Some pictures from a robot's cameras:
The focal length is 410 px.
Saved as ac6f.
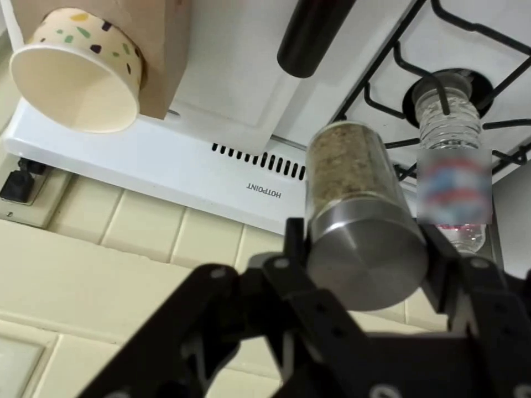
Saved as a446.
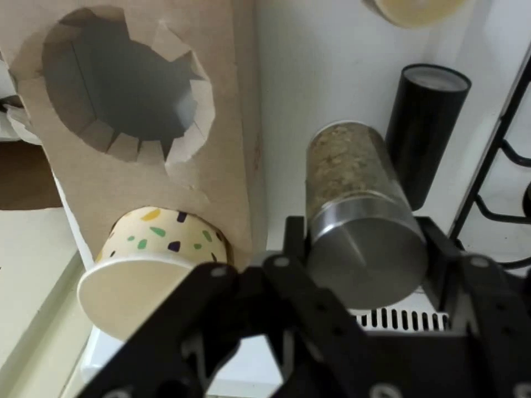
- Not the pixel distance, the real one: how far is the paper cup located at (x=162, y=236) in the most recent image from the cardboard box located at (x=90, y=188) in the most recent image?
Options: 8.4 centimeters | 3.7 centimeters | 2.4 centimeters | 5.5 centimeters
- 5.5 centimeters
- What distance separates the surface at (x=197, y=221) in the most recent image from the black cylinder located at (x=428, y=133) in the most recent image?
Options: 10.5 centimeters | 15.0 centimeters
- 15.0 centimeters
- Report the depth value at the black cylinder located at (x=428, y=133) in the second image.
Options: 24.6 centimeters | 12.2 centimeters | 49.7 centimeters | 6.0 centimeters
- 24.6 centimeters
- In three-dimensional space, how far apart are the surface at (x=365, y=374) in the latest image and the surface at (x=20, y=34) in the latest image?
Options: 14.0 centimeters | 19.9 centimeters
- 19.9 centimeters
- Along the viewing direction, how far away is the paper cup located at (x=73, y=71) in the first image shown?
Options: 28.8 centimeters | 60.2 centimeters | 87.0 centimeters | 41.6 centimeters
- 28.8 centimeters
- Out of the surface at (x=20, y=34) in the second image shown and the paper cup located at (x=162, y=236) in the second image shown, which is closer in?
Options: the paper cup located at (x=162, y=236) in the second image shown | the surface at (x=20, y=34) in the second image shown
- the surface at (x=20, y=34) in the second image shown
